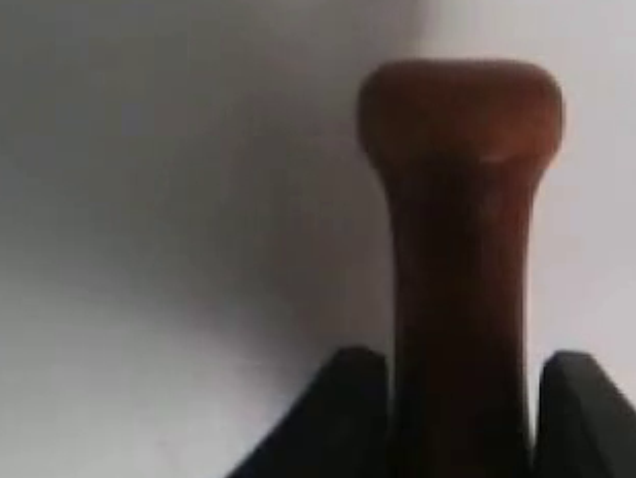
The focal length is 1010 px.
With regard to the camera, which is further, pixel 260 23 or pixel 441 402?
pixel 260 23

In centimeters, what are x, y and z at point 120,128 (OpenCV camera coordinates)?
(-2.4, -1.4, 12.8)

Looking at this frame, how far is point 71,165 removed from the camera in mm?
127

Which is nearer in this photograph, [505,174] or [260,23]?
[505,174]

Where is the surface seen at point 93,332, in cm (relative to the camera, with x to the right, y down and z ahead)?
(-2.8, 1.2, 13.2)

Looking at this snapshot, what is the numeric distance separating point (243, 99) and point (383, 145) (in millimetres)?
31

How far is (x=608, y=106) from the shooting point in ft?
0.48

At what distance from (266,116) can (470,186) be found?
3.8cm

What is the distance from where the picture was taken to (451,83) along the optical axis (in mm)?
104

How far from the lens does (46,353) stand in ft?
0.43

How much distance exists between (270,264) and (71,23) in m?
0.04

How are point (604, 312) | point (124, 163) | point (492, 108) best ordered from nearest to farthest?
point (492, 108), point (124, 163), point (604, 312)

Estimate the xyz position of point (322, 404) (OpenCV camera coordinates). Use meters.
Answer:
(0.001, 0.016, 0.101)

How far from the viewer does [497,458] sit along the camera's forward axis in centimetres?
8.9

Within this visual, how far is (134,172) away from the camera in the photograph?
0.425 ft

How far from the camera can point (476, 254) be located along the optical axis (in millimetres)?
107

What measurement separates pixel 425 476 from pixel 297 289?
0.180 ft

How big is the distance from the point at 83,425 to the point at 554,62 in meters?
0.08

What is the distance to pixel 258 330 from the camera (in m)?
0.14

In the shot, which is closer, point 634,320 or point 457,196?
point 457,196

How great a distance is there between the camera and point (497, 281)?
10.8 cm

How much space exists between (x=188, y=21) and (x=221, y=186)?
0.02 m

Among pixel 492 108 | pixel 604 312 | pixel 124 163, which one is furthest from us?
pixel 604 312
